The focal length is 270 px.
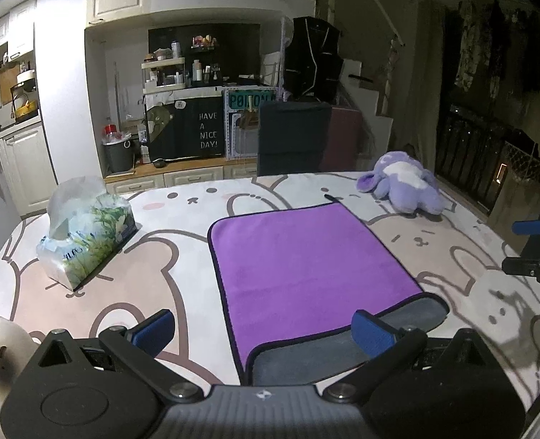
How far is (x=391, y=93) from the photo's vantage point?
2249 mm

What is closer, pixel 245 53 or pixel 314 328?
pixel 314 328

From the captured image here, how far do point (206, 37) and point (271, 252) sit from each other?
1962 mm

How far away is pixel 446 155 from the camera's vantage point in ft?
8.481

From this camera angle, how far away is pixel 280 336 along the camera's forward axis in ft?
0.946

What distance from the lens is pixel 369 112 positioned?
221.1 centimetres

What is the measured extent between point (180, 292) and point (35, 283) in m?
0.281

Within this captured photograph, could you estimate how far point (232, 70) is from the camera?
2.102 metres

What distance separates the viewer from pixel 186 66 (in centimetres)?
177.5

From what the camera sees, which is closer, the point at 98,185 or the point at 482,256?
the point at 98,185

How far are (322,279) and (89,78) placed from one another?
210.0 centimetres

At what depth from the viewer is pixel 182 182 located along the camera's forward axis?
208.7cm

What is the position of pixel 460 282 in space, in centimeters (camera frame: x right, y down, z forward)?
(34.3, 10.1, 38.2)

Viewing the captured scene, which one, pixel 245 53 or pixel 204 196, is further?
pixel 245 53

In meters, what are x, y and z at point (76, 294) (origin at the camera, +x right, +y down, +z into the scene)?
(-0.291, 0.105, 0.315)

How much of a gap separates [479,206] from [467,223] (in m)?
2.354

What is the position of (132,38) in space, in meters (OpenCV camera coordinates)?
(-1.137, -1.593, 1.682)

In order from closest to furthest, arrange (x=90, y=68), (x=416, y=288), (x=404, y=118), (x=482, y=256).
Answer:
(x=416, y=288) → (x=482, y=256) → (x=90, y=68) → (x=404, y=118)

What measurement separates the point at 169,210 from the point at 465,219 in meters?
0.723

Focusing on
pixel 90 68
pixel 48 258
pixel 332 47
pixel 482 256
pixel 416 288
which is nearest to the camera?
pixel 48 258

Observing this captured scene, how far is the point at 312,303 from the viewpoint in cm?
33.6

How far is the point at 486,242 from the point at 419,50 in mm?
2892

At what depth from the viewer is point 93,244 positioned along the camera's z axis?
342mm
